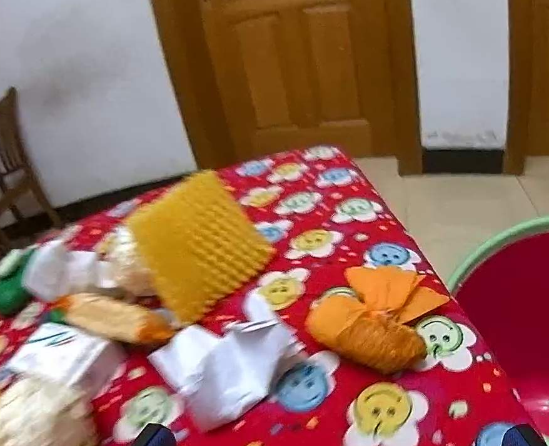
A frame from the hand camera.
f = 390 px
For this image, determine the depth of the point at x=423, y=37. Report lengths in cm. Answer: roughly 124.3 cm
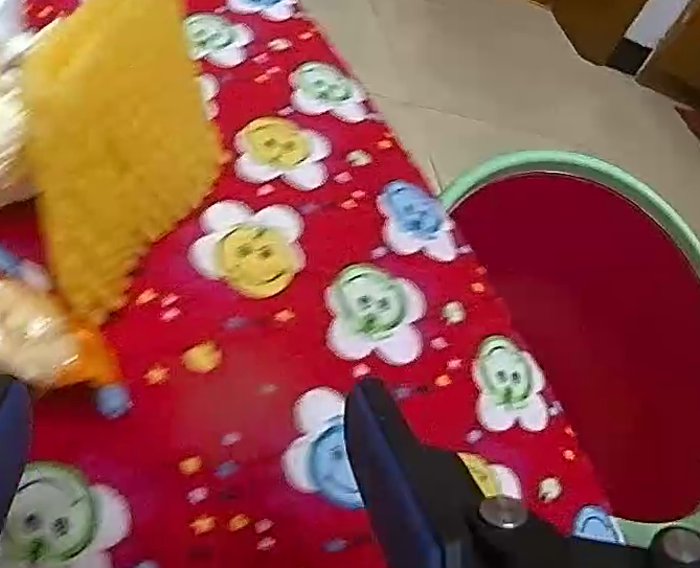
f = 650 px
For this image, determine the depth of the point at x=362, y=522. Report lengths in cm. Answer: roughly 17.6 cm
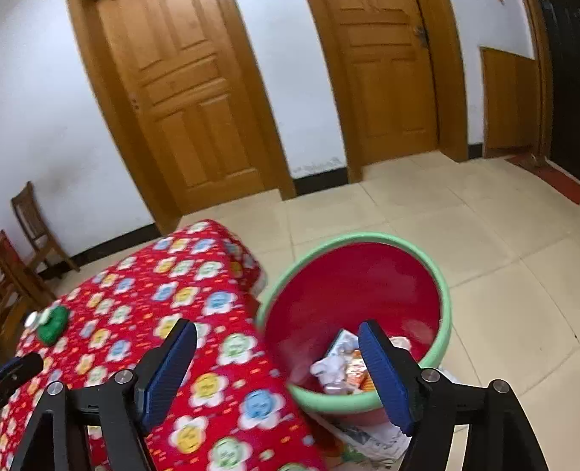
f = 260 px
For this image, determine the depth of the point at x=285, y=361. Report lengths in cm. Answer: roughly 35.9 cm
